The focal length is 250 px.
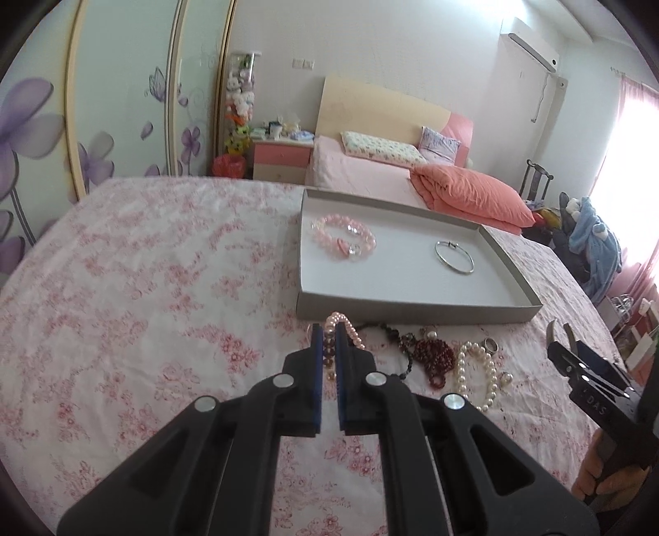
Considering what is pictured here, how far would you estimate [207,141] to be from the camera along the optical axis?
5.732 ft

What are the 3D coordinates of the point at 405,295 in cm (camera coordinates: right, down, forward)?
(8.6, 3.0, 27.2)

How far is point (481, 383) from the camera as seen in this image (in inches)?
7.70

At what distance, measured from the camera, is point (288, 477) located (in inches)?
4.73

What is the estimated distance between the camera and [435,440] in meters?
0.061

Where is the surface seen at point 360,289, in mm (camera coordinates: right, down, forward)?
(33, 21, 266)

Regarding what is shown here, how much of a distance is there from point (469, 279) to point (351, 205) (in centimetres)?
20.6

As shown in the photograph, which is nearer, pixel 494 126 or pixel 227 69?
pixel 227 69

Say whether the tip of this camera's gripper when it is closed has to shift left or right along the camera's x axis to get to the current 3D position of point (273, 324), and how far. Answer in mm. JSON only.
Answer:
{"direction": "left", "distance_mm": 48}

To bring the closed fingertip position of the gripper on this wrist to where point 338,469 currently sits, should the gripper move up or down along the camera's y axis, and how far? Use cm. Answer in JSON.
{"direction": "down", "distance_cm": 9.9}

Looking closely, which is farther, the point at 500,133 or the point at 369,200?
the point at 500,133

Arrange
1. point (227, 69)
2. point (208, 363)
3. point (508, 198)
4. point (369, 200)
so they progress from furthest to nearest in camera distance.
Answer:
1. point (227, 69)
2. point (508, 198)
3. point (369, 200)
4. point (208, 363)

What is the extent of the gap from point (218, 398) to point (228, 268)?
14.0 cm

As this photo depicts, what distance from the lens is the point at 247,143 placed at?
5.888ft

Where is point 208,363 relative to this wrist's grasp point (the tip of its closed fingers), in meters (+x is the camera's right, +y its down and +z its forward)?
(-0.093, 0.038, 0.041)

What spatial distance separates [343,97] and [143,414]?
7.407 feet

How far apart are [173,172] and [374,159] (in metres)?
1.386

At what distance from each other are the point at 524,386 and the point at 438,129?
240.1cm

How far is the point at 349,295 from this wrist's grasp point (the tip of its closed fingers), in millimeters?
128

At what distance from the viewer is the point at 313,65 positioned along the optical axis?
1.604 meters

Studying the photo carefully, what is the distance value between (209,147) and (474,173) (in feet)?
6.660

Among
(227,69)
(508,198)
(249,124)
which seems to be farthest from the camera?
(249,124)

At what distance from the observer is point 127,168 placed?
83.1cm

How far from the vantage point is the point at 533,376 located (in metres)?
0.204

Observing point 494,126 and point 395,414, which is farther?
point 494,126

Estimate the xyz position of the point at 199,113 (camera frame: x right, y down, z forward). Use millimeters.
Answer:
(-948, -1143, 1422)

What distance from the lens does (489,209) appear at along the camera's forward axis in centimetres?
112.6
